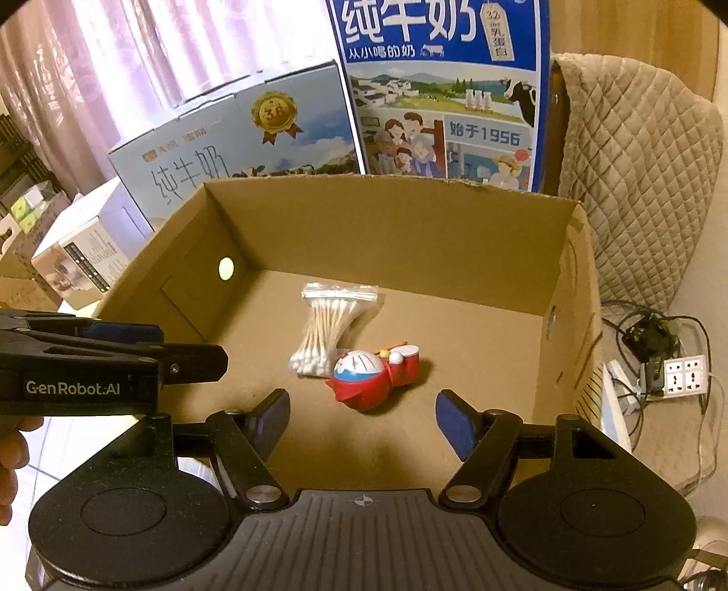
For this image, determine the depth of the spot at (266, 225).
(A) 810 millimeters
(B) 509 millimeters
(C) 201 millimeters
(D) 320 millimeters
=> (D) 320 millimeters
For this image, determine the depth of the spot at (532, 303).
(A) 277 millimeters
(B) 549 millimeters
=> (A) 277 millimeters
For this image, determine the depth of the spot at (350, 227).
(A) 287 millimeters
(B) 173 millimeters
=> (A) 287 millimeters
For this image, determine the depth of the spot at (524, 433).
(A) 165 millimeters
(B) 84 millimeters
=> (B) 84 millimeters
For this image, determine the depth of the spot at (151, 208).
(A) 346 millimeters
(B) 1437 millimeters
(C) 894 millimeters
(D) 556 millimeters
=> (A) 346 millimeters
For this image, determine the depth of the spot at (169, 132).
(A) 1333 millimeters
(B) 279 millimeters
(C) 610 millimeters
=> (B) 279 millimeters
